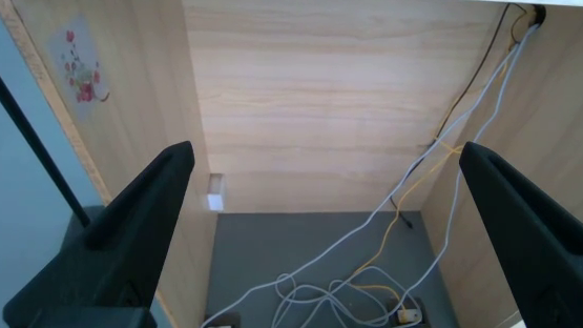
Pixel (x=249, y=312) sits 38.5 inches from the camera.
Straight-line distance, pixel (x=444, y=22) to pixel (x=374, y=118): 10.8 inches.
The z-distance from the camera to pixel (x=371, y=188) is 44.4 inches.
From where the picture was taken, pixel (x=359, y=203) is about 46.2 inches away.
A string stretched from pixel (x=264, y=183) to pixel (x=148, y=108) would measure 23.3 inches.
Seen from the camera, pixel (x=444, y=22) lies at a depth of 29.6 inches.
